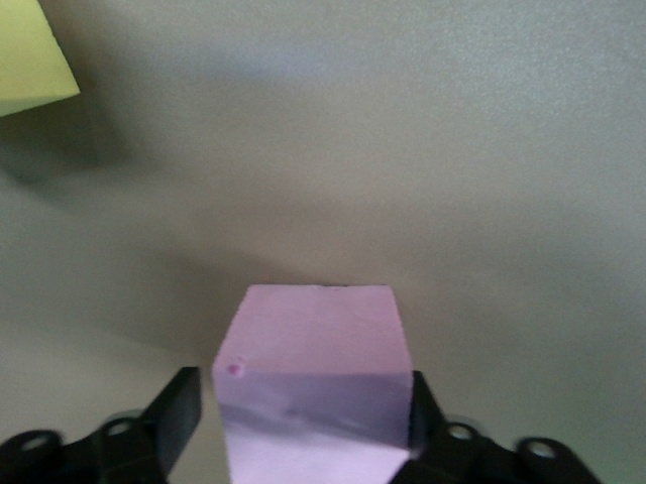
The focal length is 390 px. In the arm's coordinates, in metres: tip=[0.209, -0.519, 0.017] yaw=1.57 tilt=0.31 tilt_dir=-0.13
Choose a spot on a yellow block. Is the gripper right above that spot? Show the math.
Yellow block: pixel (36, 78)
Spot straight below the gripper: (301, 394)
Offset right in the picture ≈ -0.082 m
Offset up in the picture ≈ 0.125 m
Picture right, in the arm's axes = (cos(yaw), sin(yaw)) = (cos(1.57), sin(1.57)) = (0.001, 1.000)
Picture up, in the arm's axes = (-sin(yaw), cos(yaw)) = (-1.000, 0.001)
Move = offset right × picture right + offset up × picture up = -0.082 × (0.001, 1.000) + 0.125 × (-1.000, 0.001) = (-0.125, -0.082) m
New position = tip + move = (0.209, -0.519) + (-0.125, -0.082) = (0.084, -0.601) m
Distance to move = √((-0.125)² + (-0.082)²) = 0.149 m
Lined up (within 0.02 m)? 0.149 ≥ 0.02, so no
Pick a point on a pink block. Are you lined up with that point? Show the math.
Pink block: pixel (313, 368)
Spot straight below the gripper: (301, 394)
Offset right in the picture ≈ 0.008 m
Offset up in the picture ≈ 0.043 m
Picture right, in the arm's axes = (cos(yaw), sin(yaw)) = (cos(1.57), sin(1.57)) = (0.001, 1.000)
Picture up, in the arm's axes = (-sin(yaw), cos(yaw)) = (-1.000, 0.001)
Move = offset right × picture right + offset up × picture up = 0.008 × (0.001, 1.000) + 0.043 × (-1.000, 0.001) = (-0.043, 0.008) m
New position = tip + move = (0.209, -0.519) + (-0.043, 0.008) = (0.166, -0.511) m
Distance to move = √((-0.043)² + 0.008²) = 0.044 m
Lined up (within 0.02 m)? 0.044 ≥ 0.02, so no
